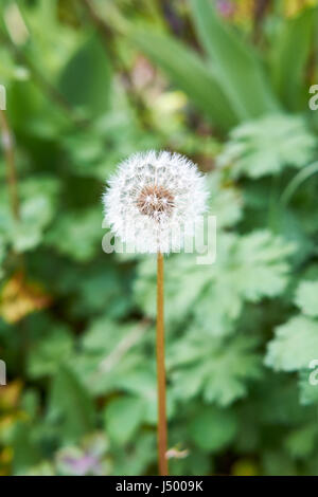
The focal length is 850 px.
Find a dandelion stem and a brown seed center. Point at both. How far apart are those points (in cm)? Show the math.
Dandelion stem: at (161, 369), depth ≈ 37.3 cm
Brown seed center: at (155, 201), depth ≈ 35.4 cm
Difference in the image plane ≈ 7.3 cm
Depth difference = 37.3 − 35.4 = 1.9 cm
Straight-line distance = √(difference in the image plane² + depth difference²) = √(7.3² + 1.9²) = 7.5 cm
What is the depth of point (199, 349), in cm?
48.4
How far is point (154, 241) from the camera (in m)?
0.354
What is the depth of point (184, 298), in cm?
44.5
